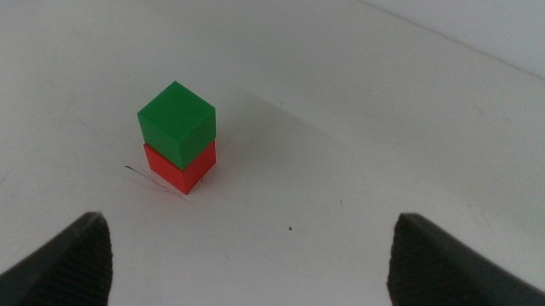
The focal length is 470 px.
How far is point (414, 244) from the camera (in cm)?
10.5
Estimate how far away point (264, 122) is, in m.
0.54
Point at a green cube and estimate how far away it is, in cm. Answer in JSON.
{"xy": [176, 118], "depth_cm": 40.9}
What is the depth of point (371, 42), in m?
0.61
